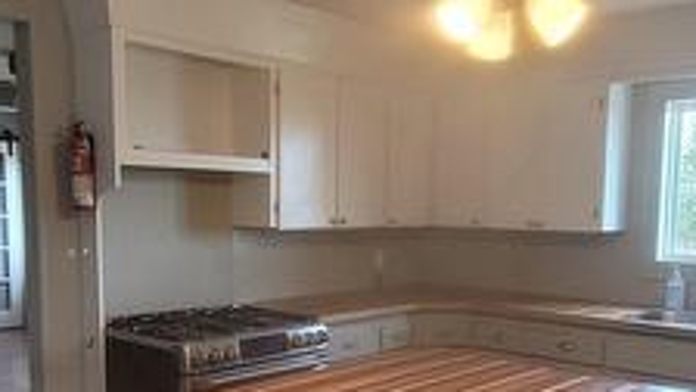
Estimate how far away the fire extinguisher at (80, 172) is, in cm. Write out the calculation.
Edges: (80, 121), (83, 211)
Physical span ≈ 36.6 cm
Span in pixels = √((83 − 80)² + (211 − 121)²) = 90 px
Focal length ≈ 690 px
Depth = focal length × physical span / span in pixels = 690 × 36.6 / 90 = 280.6 cm
